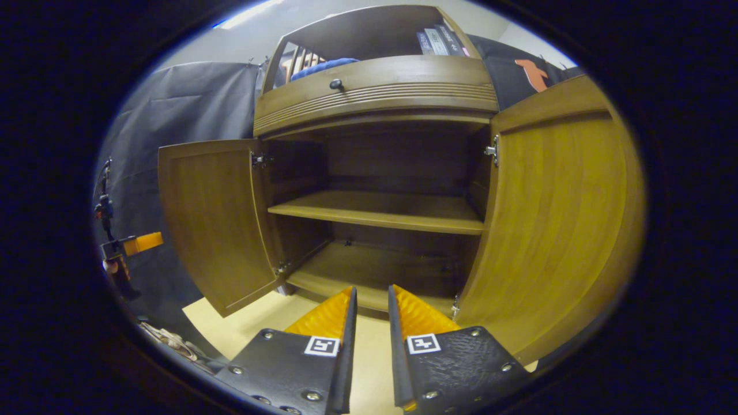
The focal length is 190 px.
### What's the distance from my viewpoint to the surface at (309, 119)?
29.1 cm.

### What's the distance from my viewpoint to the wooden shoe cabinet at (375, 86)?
23.8 cm.

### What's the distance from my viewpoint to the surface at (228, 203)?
31.3 cm.

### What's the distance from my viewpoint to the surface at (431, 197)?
52.8 cm.

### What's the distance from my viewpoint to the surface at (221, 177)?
28.7 cm.

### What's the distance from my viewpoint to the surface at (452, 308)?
34.6 cm.

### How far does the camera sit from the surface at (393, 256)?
64.5 cm.

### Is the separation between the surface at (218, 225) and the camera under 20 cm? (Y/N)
N.

